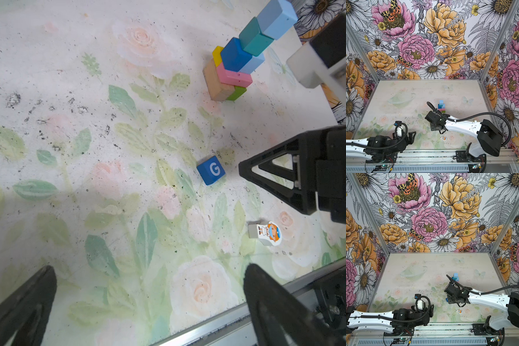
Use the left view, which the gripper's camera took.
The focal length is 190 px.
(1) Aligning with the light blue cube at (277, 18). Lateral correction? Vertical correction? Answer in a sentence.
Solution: Shift it 16.2 cm to the right and 13.4 cm up.
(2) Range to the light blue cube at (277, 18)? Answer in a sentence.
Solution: Its depth is about 24.4 cm.
